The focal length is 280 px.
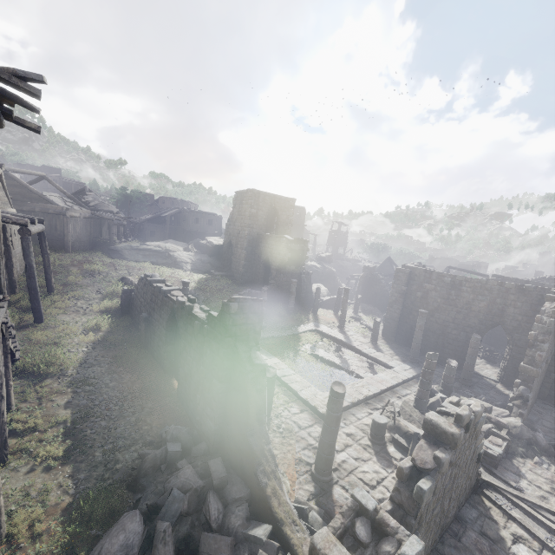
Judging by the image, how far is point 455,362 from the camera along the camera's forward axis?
1572 cm

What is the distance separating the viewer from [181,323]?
38.1 feet

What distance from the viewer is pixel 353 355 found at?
21078mm

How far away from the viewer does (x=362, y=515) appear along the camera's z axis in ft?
18.3

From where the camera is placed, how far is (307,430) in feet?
38.7

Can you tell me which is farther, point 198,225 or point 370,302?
point 198,225

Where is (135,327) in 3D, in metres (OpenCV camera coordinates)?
(-9.16, 3.22, 17.94)

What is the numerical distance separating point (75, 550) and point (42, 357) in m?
8.51

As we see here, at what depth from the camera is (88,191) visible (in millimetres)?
37625

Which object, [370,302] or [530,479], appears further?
[370,302]

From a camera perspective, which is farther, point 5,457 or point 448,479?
point 5,457

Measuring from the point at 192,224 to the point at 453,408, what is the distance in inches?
1606

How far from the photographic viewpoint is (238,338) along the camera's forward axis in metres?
8.44

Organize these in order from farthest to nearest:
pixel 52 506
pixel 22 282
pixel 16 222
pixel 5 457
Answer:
1. pixel 22 282
2. pixel 16 222
3. pixel 5 457
4. pixel 52 506

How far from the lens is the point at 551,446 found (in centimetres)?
1234

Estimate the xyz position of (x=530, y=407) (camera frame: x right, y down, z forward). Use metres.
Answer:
(13.71, 7.03, 15.05)

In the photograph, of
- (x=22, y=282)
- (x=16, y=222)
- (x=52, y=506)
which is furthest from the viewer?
(x=22, y=282)

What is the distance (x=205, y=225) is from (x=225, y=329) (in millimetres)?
38177

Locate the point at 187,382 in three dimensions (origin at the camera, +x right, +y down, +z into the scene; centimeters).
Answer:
(-363, 426, 1121)

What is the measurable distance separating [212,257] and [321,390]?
2463 centimetres

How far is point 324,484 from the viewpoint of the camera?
9242 millimetres

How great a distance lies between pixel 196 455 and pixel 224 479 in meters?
1.53

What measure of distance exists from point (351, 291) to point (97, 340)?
3616cm
